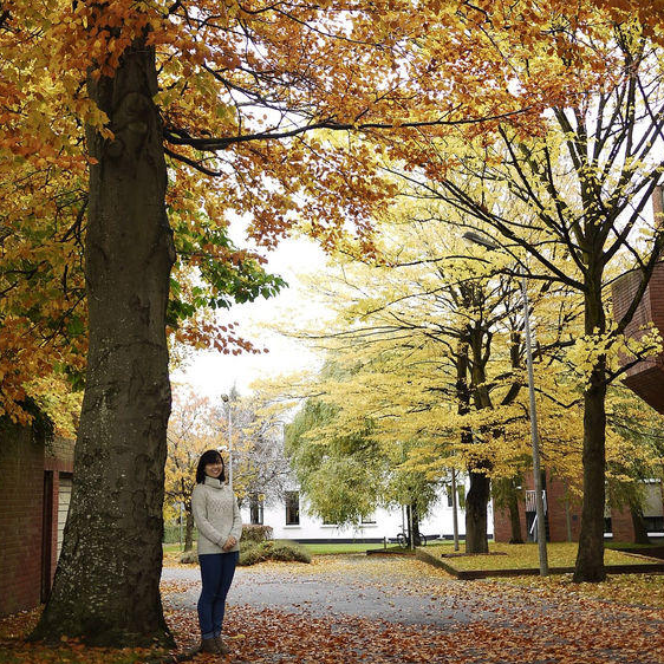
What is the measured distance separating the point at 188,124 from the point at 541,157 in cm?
807

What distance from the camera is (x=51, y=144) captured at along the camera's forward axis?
303 inches

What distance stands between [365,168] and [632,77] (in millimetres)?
6254

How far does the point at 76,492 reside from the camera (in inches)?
345

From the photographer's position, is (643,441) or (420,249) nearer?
(420,249)

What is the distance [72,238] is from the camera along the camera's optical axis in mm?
12649

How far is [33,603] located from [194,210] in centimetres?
755

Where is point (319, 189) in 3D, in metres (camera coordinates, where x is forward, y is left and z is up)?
(13.84, 0.19, 2.22)

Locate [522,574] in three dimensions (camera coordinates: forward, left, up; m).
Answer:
(21.24, -4.62, -5.88)

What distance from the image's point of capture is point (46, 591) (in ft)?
54.8

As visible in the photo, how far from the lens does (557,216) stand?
67.9 ft

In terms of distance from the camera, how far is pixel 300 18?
474 inches

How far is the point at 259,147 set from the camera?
44.6ft

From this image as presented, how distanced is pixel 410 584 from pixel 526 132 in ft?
37.7

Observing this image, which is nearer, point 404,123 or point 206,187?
point 404,123

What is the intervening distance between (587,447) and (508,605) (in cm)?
466

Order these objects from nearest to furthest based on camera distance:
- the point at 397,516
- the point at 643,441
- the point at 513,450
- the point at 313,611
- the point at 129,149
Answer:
the point at 129,149 → the point at 313,611 → the point at 513,450 → the point at 643,441 → the point at 397,516

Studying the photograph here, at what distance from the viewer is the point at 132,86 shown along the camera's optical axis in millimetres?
9615

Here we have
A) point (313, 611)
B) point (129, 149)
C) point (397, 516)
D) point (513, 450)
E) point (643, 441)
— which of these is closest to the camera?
point (129, 149)

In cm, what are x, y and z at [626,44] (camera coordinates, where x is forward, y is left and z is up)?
(1612, -537, 524)

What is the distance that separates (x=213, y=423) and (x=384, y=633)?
156 ft

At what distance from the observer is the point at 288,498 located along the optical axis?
195 ft

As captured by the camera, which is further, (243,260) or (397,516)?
(397,516)
